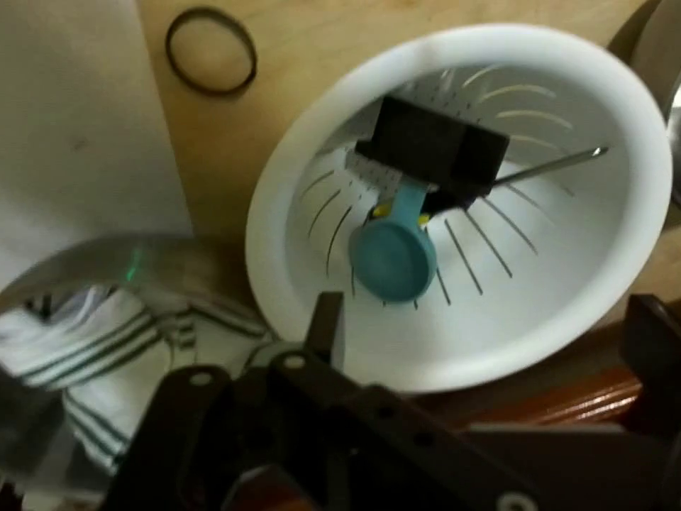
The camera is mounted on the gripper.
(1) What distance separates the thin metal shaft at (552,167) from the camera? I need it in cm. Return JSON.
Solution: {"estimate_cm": 34.6}
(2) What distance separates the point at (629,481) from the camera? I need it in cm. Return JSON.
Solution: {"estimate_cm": 8.0}
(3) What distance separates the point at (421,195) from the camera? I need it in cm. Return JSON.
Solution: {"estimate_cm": 38.0}
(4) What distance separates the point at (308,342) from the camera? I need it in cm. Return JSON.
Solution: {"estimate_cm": 12.7}
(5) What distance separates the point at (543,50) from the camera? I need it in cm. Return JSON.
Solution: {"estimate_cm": 25.4}
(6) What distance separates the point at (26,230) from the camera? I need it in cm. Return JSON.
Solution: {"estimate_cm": 44.5}
